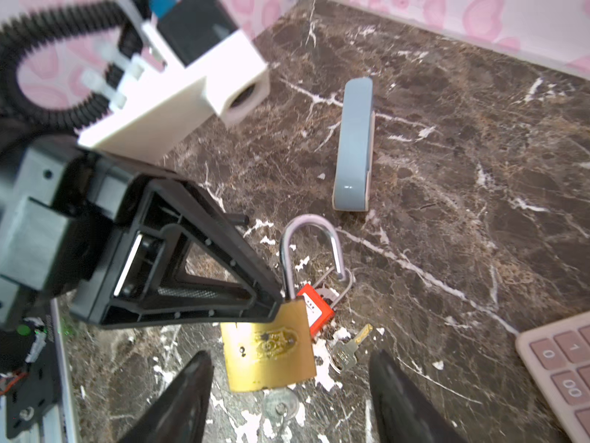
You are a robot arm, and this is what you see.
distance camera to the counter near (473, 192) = 27.9 centimetres
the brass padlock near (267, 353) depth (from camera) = 12.9 centimetres
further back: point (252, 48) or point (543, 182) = Point (543, 182)
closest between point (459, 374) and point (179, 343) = Point (459, 374)
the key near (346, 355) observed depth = 24.2 centimetres
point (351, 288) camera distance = 27.0 centimetres
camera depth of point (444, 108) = 33.4 centimetres
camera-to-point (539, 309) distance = 22.1 centimetres
